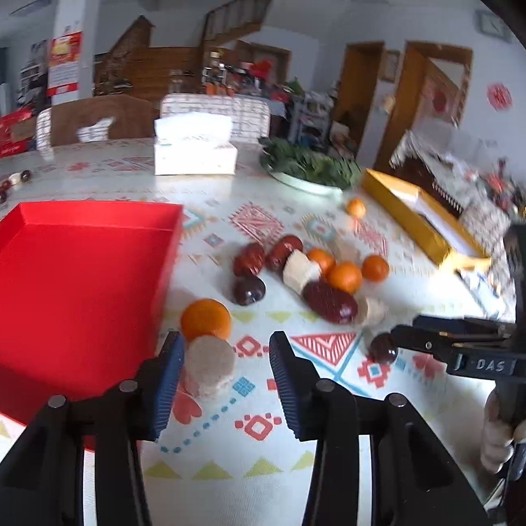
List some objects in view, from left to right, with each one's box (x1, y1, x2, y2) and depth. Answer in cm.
wooden chair: [37, 95, 154, 150], 64.8 cm
white tissue box: [154, 141, 238, 175], 37.2 cm
wooden chair: [161, 93, 270, 144], 81.1 cm
orange fruit: [180, 298, 231, 343], 16.5 cm
dark round fruit: [233, 276, 266, 306], 20.0 cm
red date: [233, 242, 266, 277], 21.9 cm
green leafy vegetable: [259, 138, 361, 189], 44.0 cm
red date: [266, 235, 303, 272], 23.4 cm
white plate: [269, 172, 343, 203], 41.9 cm
orange fruit: [306, 248, 335, 276], 23.1 cm
orange fruit: [327, 261, 363, 294], 21.1 cm
orange fruit: [346, 198, 366, 219], 36.0 cm
orange fruit: [361, 255, 390, 282], 24.4 cm
yellow box: [362, 170, 491, 271], 44.0 cm
dark round fruit: [369, 332, 398, 365], 17.2 cm

